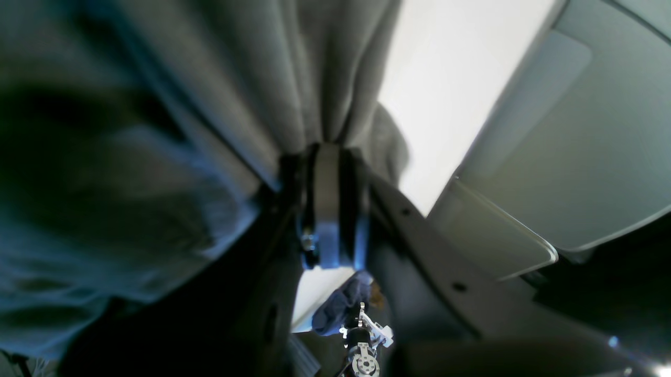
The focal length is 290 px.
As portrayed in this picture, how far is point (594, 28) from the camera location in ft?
1.779

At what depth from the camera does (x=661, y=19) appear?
477mm

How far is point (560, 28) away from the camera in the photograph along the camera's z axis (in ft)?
1.882

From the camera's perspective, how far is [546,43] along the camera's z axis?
0.603 meters

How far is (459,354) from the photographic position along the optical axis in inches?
1.60

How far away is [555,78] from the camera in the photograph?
640 millimetres

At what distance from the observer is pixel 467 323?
52 millimetres

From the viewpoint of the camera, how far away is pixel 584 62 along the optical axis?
0.589m
